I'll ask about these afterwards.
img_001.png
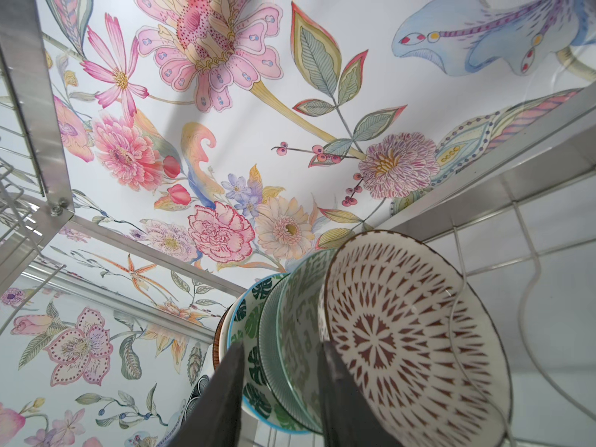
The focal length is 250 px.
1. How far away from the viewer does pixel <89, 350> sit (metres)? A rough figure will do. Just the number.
0.61
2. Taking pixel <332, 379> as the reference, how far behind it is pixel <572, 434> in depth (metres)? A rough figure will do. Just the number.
0.07
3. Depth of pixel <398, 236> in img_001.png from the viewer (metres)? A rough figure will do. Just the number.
0.18
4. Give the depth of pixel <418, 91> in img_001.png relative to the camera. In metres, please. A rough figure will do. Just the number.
0.26
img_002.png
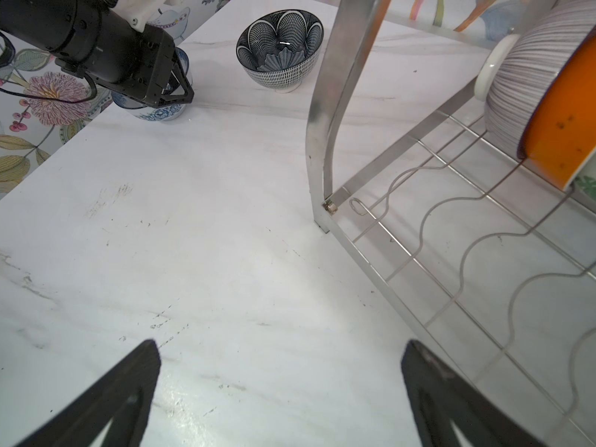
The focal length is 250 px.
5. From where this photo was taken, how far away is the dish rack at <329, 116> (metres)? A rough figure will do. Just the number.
0.14
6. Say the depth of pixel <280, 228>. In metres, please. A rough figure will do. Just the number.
0.28
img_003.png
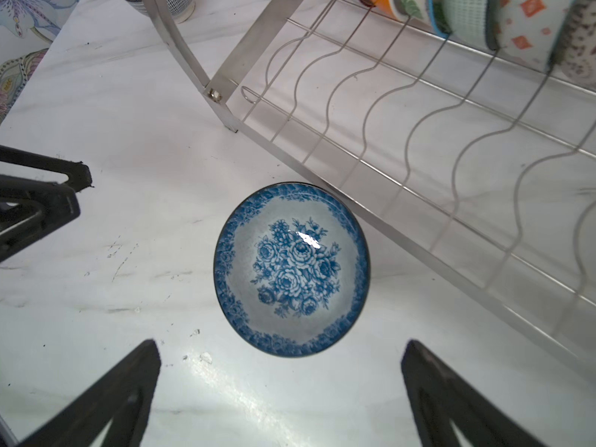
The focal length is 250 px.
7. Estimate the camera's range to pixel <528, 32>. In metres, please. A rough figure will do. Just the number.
0.17
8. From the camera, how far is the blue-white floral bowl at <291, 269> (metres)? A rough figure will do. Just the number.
0.23
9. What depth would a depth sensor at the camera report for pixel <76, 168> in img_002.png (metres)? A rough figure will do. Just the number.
0.36
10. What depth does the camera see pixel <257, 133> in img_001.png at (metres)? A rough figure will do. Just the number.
0.31
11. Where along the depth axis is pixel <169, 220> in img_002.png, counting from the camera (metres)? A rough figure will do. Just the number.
0.30
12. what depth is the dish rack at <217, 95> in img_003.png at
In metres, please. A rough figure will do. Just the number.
0.23
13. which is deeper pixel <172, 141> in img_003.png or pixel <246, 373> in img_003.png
pixel <172, 141> in img_003.png
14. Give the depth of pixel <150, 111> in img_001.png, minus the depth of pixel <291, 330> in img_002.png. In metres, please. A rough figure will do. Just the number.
0.06
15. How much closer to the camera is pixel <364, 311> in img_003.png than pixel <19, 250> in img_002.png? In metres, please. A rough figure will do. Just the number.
0.09
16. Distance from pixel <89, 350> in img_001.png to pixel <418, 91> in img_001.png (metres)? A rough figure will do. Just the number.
0.86
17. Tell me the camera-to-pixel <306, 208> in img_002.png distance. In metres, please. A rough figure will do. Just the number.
0.28
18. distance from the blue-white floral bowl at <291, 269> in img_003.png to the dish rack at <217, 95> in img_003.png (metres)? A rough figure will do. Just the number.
0.17
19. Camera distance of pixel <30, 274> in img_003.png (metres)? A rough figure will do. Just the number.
0.30
